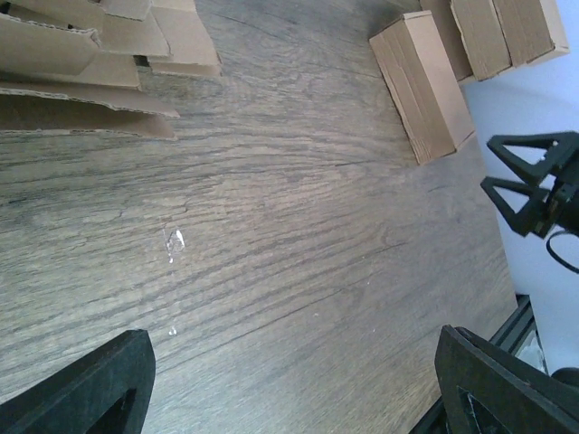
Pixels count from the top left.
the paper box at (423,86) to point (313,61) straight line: 161mm
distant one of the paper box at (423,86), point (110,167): the paper box at (423,86)
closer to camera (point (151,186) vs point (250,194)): point (151,186)
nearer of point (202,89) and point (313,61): point (202,89)
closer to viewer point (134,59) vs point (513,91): point (134,59)
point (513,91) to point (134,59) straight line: 662mm
